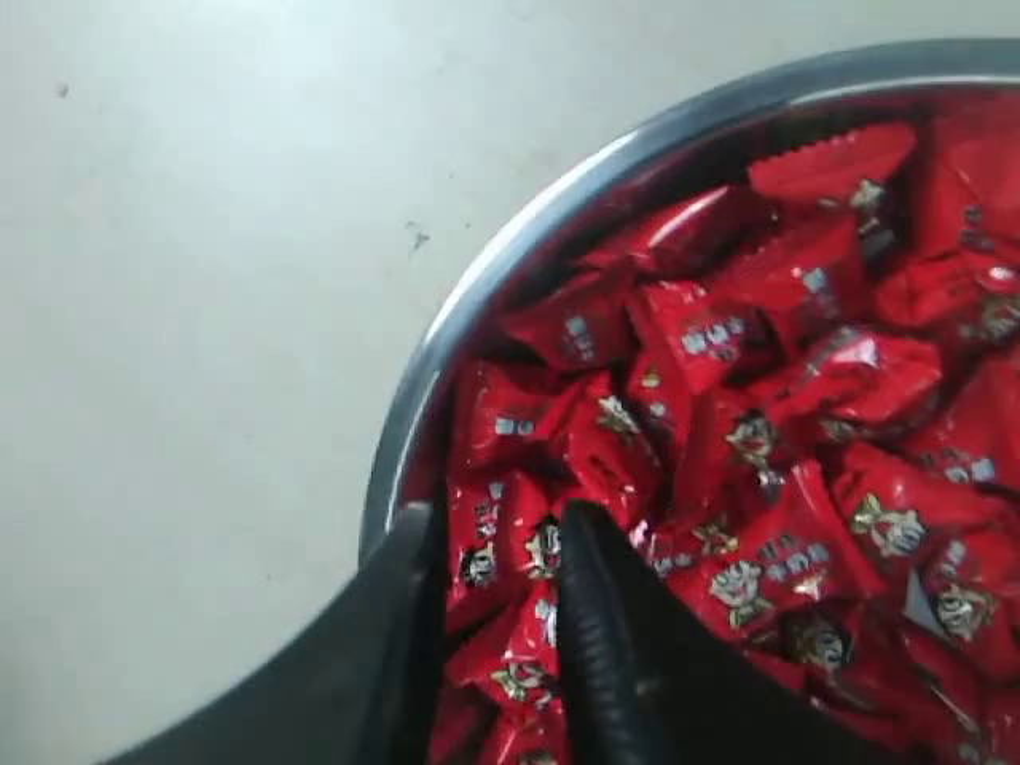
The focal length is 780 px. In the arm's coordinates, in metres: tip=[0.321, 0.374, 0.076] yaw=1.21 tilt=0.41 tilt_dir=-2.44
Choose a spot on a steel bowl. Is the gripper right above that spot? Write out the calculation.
Steel bowl: at (526, 223)
Where the gripper would land: (590, 458)
Offset right in the picture ≈ -0.016 m
Offset up in the picture ≈ 0.051 m
Picture right, in the arm's axes = (cos(yaw), sin(yaw)) = (cos(1.21), sin(1.21)) = (0.353, 0.936)
Picture up, in the arm's axes = (-sin(yaw), cos(yaw)) = (-0.936, 0.353)
Move = offset right × picture right + offset up × picture up = -0.016 × (0.353, 0.936) + 0.051 × (-0.936, 0.353) = (-0.053, 0.003) m
New position = tip + move = (0.321, 0.374) + (-0.053, 0.003) = (0.268, 0.377) m
Distance to move = √((-0.053)² + 0.003²) = 0.053 m
Lined up (within 0.02 m)? 0.053 ≥ 0.02, so no
